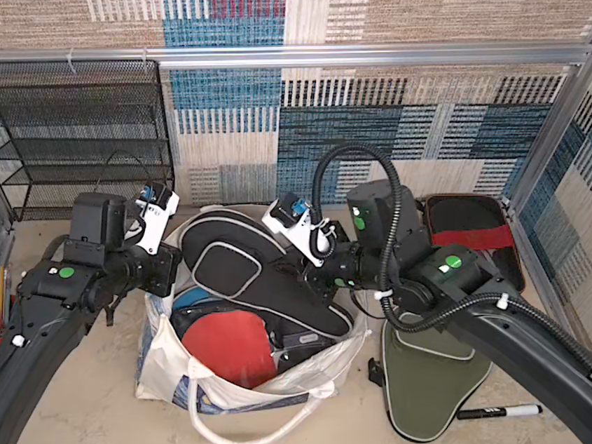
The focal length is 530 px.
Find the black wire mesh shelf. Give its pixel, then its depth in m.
(90, 131), 1.117 m
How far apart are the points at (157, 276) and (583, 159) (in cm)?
86.0
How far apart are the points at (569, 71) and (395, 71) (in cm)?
32.8
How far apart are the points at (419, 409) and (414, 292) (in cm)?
45.6
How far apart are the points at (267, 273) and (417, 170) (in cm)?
62.9
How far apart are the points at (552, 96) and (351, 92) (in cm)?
40.3
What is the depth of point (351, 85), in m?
1.038
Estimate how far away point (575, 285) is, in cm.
106.2
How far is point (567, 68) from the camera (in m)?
1.006
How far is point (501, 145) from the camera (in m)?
1.153
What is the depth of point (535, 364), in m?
0.472
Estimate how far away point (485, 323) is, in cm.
49.8
